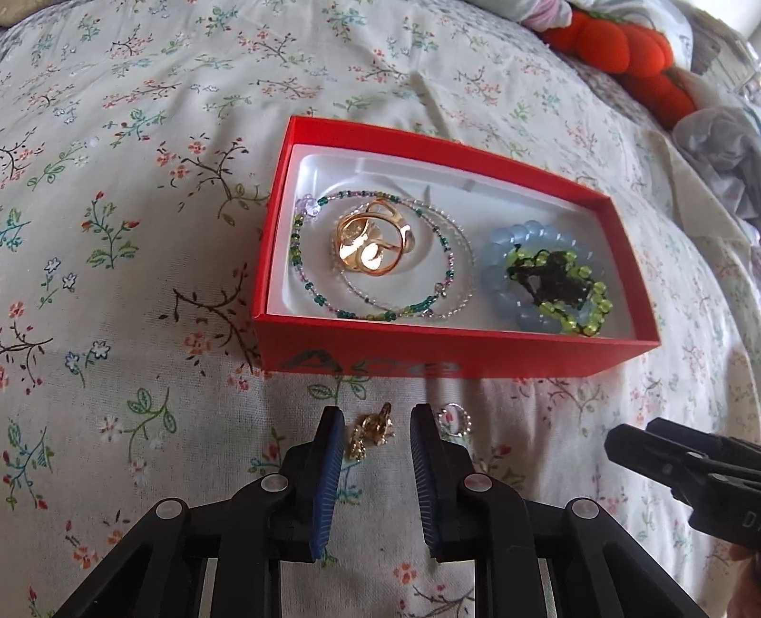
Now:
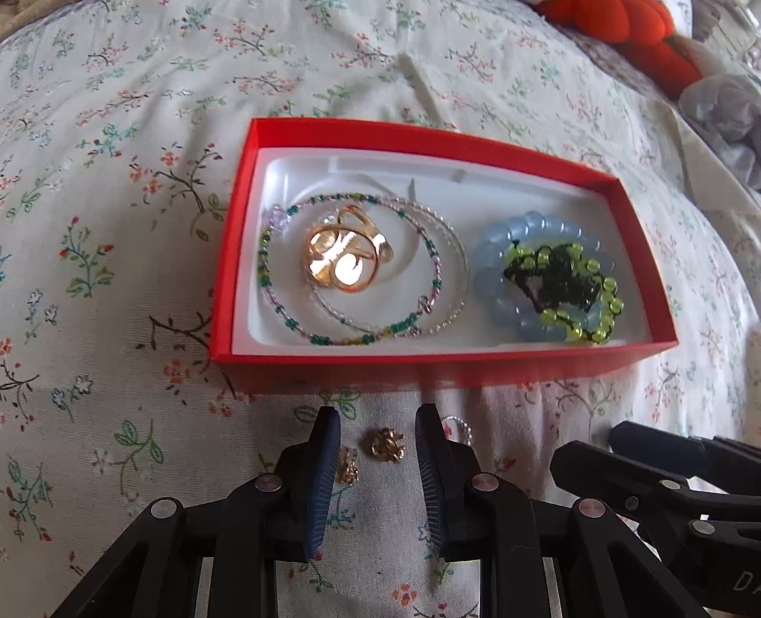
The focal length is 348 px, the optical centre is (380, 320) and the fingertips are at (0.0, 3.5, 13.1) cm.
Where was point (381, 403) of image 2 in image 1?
[390, 386]
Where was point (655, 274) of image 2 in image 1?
[641, 286]
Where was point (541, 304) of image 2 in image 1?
[539, 299]
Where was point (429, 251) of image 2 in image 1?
[443, 247]
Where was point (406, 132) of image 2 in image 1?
[428, 142]
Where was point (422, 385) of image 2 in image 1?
[428, 370]
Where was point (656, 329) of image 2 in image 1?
[640, 331]
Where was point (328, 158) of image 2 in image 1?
[356, 158]
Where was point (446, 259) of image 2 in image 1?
[457, 256]
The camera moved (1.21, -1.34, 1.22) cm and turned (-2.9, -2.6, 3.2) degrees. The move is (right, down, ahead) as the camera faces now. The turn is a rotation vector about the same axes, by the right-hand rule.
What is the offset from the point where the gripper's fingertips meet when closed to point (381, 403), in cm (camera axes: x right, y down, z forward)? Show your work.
In image 1: (390, 386)
Lens distortion: small
With the camera's turn undone = (390, 386) rotated by (2.9, 2.6, -3.2) degrees = (409, 367)
Disparity in y = 367 − 403 = -36 px
Pixels from centre = 367 − 320 = 47 px
Depth = (focal length × move down − pixels from centre × move ahead) ÷ disparity = (348 × (-1.34) − 47 × 1.22) ÷ (-36) = (-466.32 − 57.34) ÷ (-36) = -523.66 ÷ (-36) = 14.5 cm
Right of the camera = (x − centre x) × depth ÷ focal length = (381 − 380) × 14.5 ÷ 348 = 0.0 cm
Down from the camera = (y − centre y) × depth ÷ focal length = (403 − 320) × 14.5 ÷ 348 = 3.5 cm
From the fingertips = (right, down, depth) − fingertips = (0.0, 3.5, 14.5) − (0.0, 3.5, 13.1) = (0.0, 0.0, 1.4) cm
Would closing now pinch that exact spot? maybe
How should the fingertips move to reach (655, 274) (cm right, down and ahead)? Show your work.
In image 1: (641, 286)
Lens distortion: too large to triangulate
Depth by eye ≈ 12.3 cm
Right of the camera ≈ 12.7 cm
Down from the camera ≈ -2.1 cm
From the fingertips = (right, down, depth) − fingertips = (12.7, -2.1, 12.3) − (0.0, 3.5, 13.1) = (12.7, -5.6, -0.8) cm
Would closing now pinch that exact spot? no
